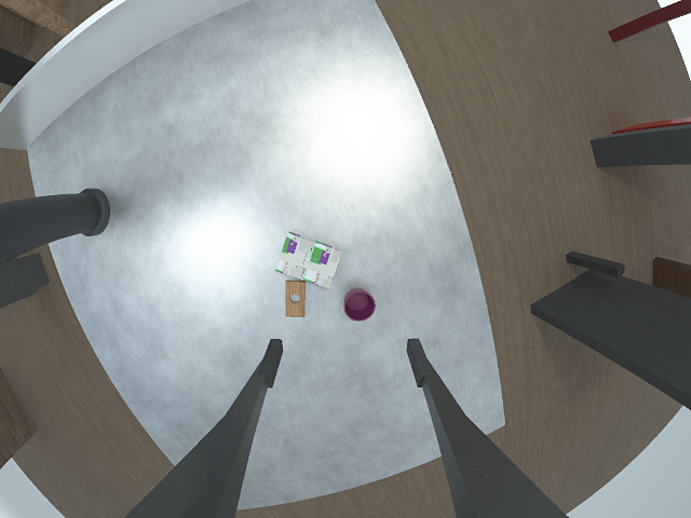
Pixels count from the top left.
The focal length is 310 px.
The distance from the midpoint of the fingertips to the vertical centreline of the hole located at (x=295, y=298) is 9.8 centimeters.
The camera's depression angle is 78 deg.
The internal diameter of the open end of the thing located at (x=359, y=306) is 4.5 centimeters.
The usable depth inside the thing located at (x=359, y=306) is 3.2 centimeters.
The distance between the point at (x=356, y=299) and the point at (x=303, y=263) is 11.0 centimeters.
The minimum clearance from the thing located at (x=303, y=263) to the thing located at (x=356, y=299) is 2.9 centimeters.
